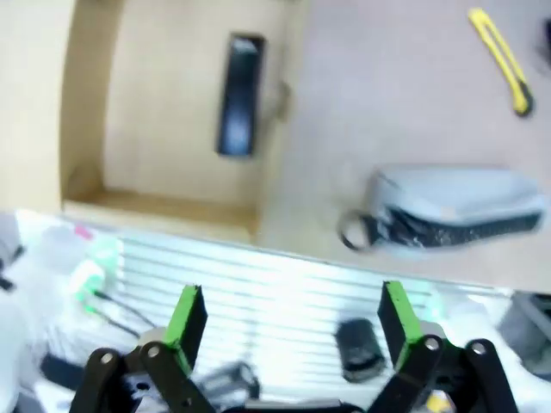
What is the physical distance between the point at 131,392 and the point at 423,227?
0.245 meters

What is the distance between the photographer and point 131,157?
311mm

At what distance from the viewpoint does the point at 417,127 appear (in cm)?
30.1

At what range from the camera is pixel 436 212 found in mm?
247

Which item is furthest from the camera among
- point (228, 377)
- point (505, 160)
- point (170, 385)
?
point (228, 377)

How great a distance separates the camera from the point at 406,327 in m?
0.098

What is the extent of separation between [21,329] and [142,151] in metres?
0.314

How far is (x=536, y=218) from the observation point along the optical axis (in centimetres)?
24.8

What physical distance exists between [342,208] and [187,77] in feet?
0.693

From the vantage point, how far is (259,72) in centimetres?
25.7

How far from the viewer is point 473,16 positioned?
0.248 meters

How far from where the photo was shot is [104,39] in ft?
0.800

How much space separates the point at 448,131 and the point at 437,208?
0.111 metres

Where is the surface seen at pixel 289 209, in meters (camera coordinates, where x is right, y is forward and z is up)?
(0.015, 0.333, 0.004)

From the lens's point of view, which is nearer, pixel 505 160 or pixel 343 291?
pixel 505 160

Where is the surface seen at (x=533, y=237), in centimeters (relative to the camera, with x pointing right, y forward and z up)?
(37.8, 35.0, -3.6)

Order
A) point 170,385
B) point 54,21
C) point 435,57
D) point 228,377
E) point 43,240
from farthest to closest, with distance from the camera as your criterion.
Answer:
point 228,377 → point 43,240 → point 435,57 → point 54,21 → point 170,385

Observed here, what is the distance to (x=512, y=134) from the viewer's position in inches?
11.76

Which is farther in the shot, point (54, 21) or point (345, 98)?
point (345, 98)

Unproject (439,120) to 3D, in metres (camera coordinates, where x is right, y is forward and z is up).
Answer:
(0.177, 0.297, 0.099)

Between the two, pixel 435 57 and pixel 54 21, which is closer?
pixel 54 21

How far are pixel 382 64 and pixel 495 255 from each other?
0.972ft

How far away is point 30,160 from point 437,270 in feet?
1.541
